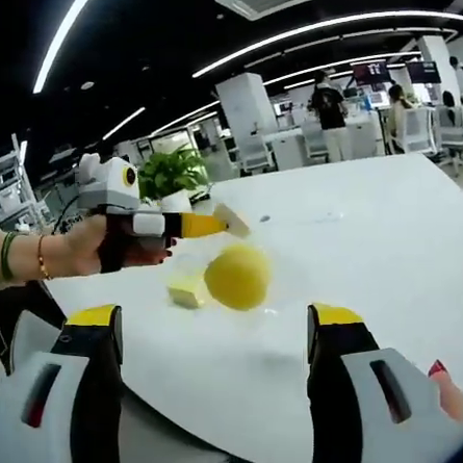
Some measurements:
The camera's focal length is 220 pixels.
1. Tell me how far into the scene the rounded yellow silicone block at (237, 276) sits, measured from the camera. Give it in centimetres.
22 centimetres
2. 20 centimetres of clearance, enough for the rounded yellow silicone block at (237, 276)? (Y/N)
Y
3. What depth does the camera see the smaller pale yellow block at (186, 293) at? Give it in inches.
17 inches
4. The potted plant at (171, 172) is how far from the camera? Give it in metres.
0.91 metres
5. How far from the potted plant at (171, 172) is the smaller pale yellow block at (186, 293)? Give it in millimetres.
609 millimetres
